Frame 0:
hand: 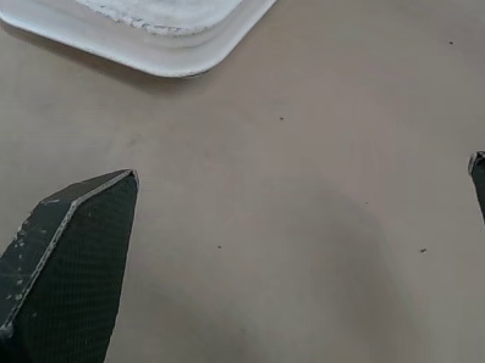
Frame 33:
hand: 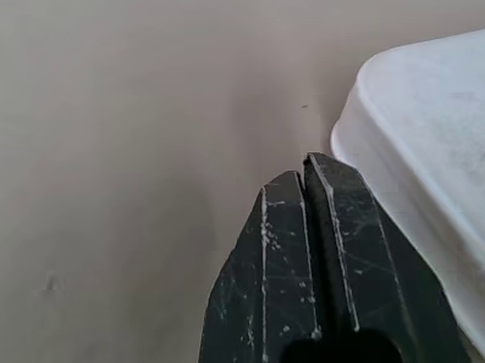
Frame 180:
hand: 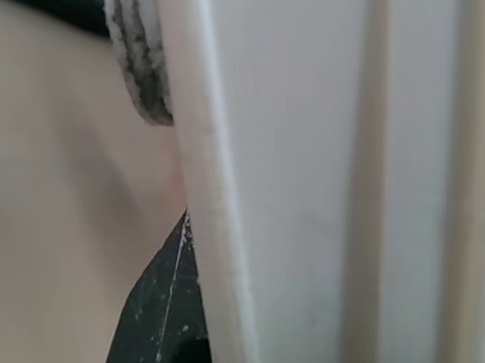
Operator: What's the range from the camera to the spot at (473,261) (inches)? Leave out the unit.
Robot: 2.3
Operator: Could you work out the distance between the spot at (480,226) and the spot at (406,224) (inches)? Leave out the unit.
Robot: 0.4
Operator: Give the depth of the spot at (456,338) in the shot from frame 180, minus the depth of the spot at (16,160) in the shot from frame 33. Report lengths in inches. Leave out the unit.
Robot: -2.1
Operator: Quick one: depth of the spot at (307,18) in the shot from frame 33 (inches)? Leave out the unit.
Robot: 6.1
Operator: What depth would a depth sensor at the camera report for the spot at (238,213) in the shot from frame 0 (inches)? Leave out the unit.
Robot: 5.2
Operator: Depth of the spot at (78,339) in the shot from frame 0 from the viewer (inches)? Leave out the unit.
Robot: 2.8
